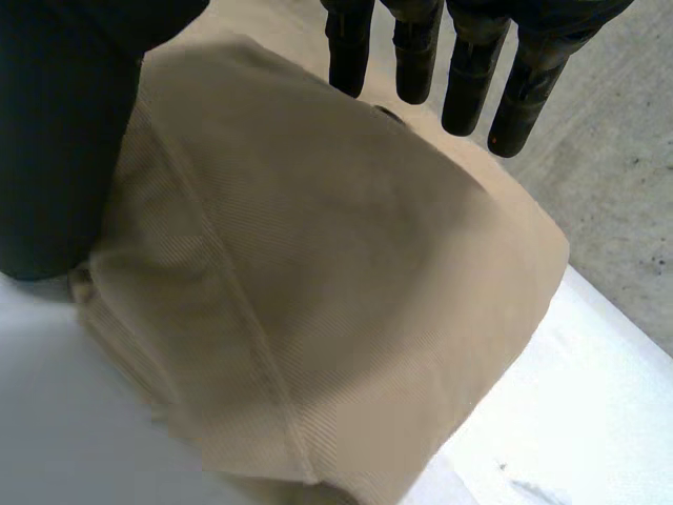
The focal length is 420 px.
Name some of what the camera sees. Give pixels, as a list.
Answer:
- tan garment (315, 284)

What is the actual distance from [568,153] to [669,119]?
11.5 cm

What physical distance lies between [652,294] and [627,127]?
220 millimetres

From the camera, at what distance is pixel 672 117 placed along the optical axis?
0.514m

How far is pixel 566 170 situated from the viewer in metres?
0.588

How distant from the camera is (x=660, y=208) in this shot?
52.3 cm

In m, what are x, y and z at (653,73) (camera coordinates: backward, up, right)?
(-0.525, 0.225, 0.410)

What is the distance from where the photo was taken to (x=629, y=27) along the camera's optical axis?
1.770 feet

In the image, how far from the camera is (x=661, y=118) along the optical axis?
52.0cm

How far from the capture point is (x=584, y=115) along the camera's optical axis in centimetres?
57.3

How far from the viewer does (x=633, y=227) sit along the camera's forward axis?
0.541 metres

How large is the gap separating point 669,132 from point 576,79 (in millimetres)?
136

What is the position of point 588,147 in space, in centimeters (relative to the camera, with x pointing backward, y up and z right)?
(-57.0, 14.1, 35.5)

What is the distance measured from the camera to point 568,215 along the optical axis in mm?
587

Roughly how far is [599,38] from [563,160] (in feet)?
0.547
